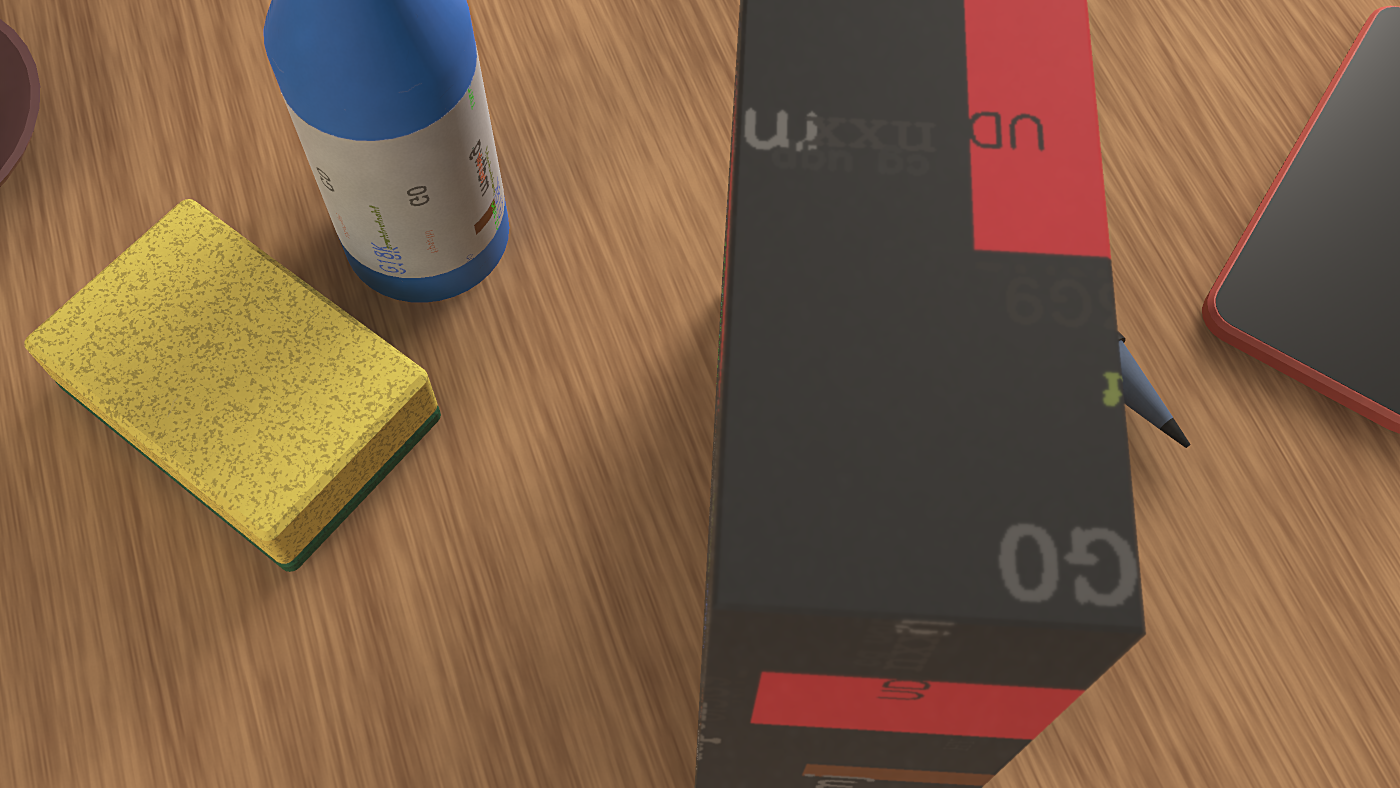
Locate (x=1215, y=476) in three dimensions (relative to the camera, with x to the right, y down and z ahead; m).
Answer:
(0.155, 0.025, 0.414)

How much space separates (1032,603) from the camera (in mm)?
194

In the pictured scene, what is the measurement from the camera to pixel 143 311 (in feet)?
1.313

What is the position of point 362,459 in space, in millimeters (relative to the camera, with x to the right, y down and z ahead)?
(-95, 18, 389)

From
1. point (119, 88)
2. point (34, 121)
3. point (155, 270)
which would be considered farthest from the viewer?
point (119, 88)

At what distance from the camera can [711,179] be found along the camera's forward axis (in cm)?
45.9

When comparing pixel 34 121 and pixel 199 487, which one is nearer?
pixel 199 487

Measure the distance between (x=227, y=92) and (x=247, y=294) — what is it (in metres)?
0.104

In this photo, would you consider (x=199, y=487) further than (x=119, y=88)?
No

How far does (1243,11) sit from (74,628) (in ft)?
1.430

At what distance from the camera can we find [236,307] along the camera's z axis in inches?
15.80

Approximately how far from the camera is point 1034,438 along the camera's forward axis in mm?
205

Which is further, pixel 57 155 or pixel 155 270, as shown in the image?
pixel 57 155

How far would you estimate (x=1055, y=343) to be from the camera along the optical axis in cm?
21.3

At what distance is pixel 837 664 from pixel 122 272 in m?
0.281

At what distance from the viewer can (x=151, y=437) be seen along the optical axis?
38.3 cm

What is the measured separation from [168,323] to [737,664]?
24.9 centimetres

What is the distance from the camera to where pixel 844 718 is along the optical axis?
246 mm

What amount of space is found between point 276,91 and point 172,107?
35mm

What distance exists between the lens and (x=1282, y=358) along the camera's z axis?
16.71 inches

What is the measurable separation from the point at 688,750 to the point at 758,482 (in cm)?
19.3

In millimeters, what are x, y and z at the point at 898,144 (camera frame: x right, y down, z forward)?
(33, -41, 229)

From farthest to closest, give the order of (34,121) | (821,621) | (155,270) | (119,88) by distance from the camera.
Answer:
(119,88), (34,121), (155,270), (821,621)
